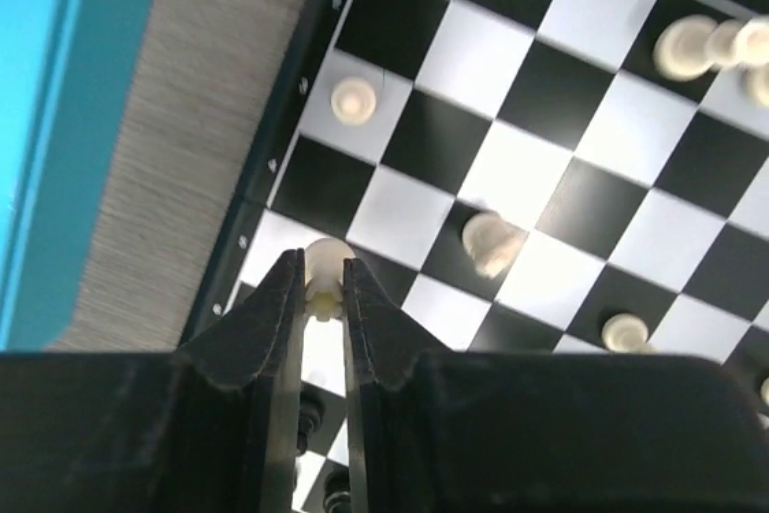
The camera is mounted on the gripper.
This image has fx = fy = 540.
What width must the gripper clear to close on the white pawn located at <353, 96> in cm? Answer in JSON. Answer: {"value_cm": 1.5}
closer to camera: the small cream plastic pawn located at <682, 60> or the blue bin located at <22, 0>? Answer in JSON. Answer: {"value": "small cream plastic pawn"}
Depth to the white pawn located at <353, 96>, please. Measure in cm. Answer in JSON. Answer: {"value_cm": 18.8}
